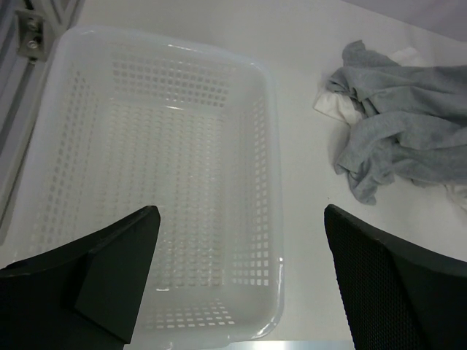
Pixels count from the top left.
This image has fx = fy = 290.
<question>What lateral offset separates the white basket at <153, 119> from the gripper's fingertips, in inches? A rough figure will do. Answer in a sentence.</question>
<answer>The side offset from the fingertips to the white basket at <153, 119> works out to 5 in to the left.</answer>
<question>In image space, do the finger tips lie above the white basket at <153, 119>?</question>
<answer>No.</answer>
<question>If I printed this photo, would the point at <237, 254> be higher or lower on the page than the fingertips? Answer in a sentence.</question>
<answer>In the photo, the point at <237, 254> appears lower than the fingertips.</answer>
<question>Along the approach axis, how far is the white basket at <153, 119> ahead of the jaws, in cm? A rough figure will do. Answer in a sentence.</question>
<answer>The approach-axis offset between the TCP and the white basket at <153, 119> is 26 cm.</answer>
